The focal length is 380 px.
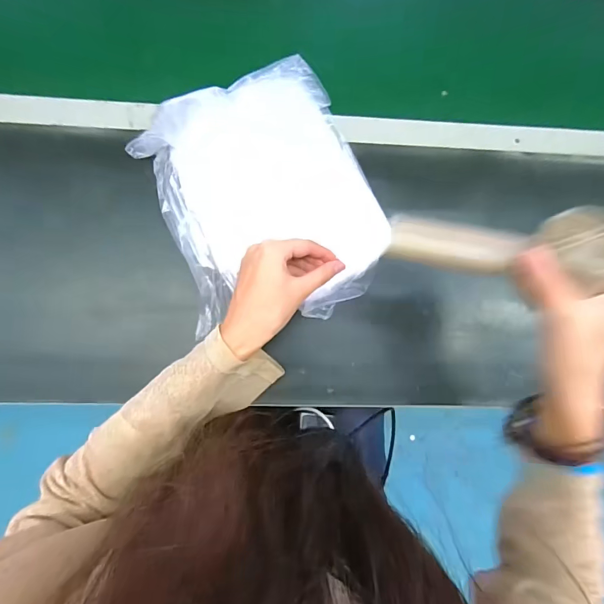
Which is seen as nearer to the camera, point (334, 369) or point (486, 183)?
point (486, 183)

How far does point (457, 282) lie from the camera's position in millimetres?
471

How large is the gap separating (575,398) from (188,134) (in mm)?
411

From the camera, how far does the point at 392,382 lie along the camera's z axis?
0.520 metres

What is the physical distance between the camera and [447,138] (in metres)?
0.460

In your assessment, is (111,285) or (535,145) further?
(535,145)

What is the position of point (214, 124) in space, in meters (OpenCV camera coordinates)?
(-0.090, -0.182, 0.390)

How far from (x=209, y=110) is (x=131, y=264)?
184mm

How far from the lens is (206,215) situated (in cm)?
40.5

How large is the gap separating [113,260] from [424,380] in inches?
16.07

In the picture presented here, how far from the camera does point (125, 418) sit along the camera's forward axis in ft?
1.104

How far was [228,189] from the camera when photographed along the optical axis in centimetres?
41.0

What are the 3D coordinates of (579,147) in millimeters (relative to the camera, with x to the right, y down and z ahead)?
(345, -192, 472)

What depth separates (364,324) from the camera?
0.538 metres

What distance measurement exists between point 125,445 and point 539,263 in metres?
0.352

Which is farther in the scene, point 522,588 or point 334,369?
point 334,369

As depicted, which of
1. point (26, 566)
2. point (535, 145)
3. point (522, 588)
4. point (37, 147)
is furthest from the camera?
point (535, 145)

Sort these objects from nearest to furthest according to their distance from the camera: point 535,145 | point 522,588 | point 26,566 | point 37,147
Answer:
1. point 26,566
2. point 522,588
3. point 37,147
4. point 535,145

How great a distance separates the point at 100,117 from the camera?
425 mm

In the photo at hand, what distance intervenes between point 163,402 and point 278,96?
0.339 metres

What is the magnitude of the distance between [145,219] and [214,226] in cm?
8.3

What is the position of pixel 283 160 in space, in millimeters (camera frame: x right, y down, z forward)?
(-21, -157, 423)

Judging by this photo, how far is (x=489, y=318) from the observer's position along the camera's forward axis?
447 millimetres
